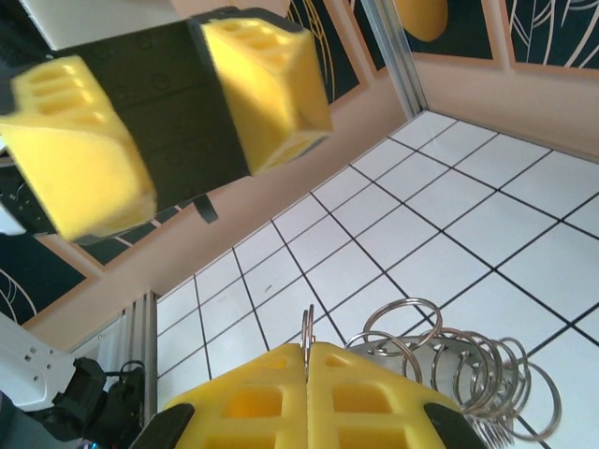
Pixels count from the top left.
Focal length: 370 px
Hey, which is nearer the camera, pixel (347, 328) or pixel (340, 399)? It's pixel (340, 399).
Judging from the image, how far is pixel (287, 308) from pixel (347, 328)? Estimated: 11.7 centimetres.
Could you figure out which of pixel (549, 224) and pixel (326, 289) is farther away? The farther one is pixel (326, 289).
Depth of pixel (287, 308) from the viewer? Looks like 57.2 centimetres.
Depth of pixel (337, 189) from the viewer? 73.2 centimetres from the camera.
Determine the distance from pixel (337, 189) to pixel (549, 224). About 37.4 centimetres, straight-line.
Pixel (569, 143) — depth? Roughly 51.6 centimetres from the viewpoint.
